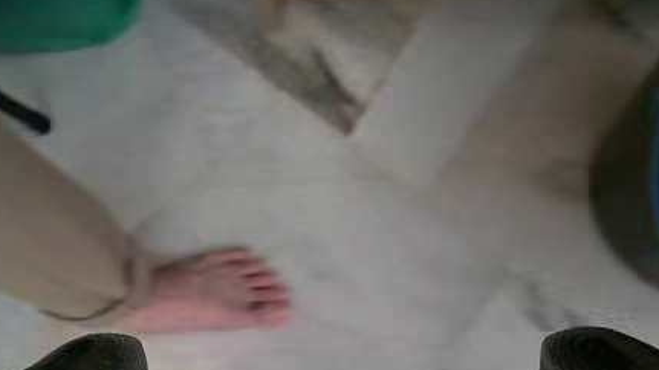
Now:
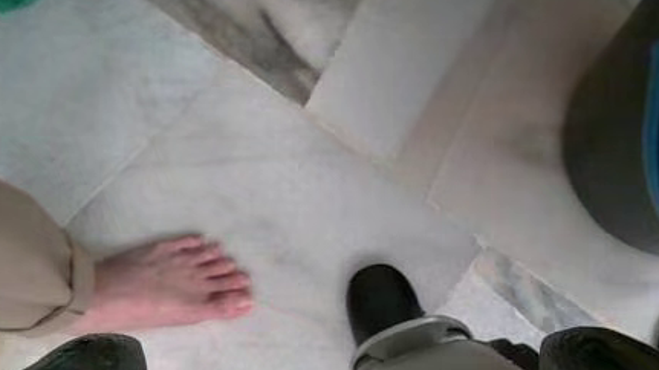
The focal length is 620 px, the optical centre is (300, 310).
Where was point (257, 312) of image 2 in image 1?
[295, 322]
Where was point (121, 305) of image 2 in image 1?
[171, 306]
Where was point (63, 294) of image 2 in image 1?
[120, 290]
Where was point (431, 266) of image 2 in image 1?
[461, 288]
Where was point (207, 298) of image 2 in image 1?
[249, 307]
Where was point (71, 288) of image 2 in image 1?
[128, 285]
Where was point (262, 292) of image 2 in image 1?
[300, 304]
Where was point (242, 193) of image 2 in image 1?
[287, 213]
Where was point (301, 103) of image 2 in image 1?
[345, 133]
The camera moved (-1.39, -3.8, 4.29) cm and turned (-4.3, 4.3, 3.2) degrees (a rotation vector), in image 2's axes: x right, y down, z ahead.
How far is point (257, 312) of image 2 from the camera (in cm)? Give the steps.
Match in image 1: (295, 322)
Lens distortion: small
Without the rotation = (295, 322) rotated by (4.3, -4.3, -3.2) degrees = (248, 277)
Parallax in y = 277 - 312 = -35 px
Pixels from centre = 277 - 310 = -33 px
Depth = (focal length × move down - pixels from centre × move ahead) / parallax = (620 × (-3.8) - (-33) × 4.29) / (-35) = (-2356 - (-141.57)) / (-35) = -2214.43 / (-35) = 63.3 cm
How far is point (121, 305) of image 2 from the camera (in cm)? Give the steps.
Match in image 1: (171, 306)
Lens distortion: small
Without the rotation = (171, 306) rotated by (4.3, -4.3, -3.2) degrees = (120, 268)
Parallax in y = 268 - 305 = -37 px
Pixels from centre = 268 - 310 = -42 px
Depth = (focal length × move down - pixels from centre × move ahead) / parallax = (620 × (-3.8) - (-42) × 4.29) / (-37) = (-2356 - (-180.18)) / (-37) = -2175.82 / (-37) = 58.8 cm
